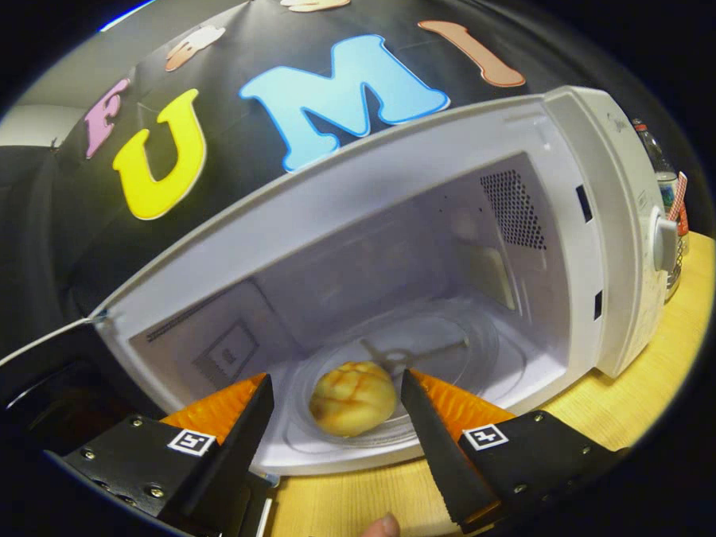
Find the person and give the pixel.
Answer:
(388, 527)

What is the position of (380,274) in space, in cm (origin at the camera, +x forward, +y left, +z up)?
(37.6, -3.3, -1.0)

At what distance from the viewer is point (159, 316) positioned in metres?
0.107

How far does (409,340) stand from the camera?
0.929 ft

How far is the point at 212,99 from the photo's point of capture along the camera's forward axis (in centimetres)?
37.7

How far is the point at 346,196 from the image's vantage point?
0.099 meters

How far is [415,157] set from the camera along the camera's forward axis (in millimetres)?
96

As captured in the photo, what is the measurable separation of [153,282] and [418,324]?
0.276 m

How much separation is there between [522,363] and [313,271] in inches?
11.78

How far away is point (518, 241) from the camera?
0.515ft

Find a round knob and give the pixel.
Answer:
(665, 240)

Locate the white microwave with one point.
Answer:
[605,218]

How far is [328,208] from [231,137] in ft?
1.481

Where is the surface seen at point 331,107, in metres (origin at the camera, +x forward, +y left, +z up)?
(0.370, 0.039, 0.323)

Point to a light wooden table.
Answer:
[625,412]

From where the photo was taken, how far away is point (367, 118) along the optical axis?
37.1cm

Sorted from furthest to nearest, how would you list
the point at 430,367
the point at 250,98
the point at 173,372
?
the point at 250,98
the point at 430,367
the point at 173,372

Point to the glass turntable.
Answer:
(457, 359)

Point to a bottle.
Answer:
(658, 169)

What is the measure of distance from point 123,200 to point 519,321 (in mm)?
779

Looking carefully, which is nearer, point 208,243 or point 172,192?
point 208,243

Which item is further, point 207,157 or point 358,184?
point 207,157

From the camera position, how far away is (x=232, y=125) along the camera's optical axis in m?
0.388
